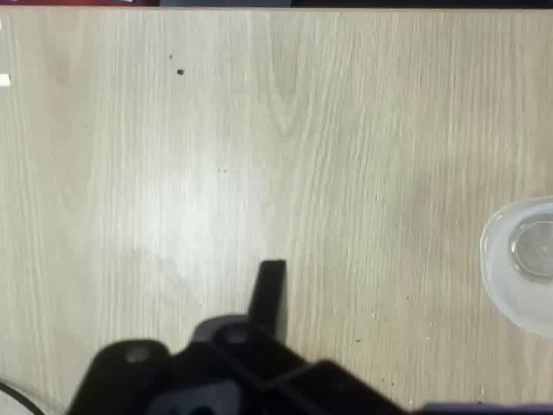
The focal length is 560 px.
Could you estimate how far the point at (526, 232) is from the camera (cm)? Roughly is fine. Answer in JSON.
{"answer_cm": 41}
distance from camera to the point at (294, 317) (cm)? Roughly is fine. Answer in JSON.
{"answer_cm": 49}
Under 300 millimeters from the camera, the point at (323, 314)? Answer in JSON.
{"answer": false}
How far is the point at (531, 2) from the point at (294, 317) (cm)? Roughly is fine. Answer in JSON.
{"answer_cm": 83}
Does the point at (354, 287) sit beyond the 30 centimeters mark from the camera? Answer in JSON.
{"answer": true}
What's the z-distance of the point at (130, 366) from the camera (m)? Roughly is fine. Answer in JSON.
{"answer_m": 0.10}
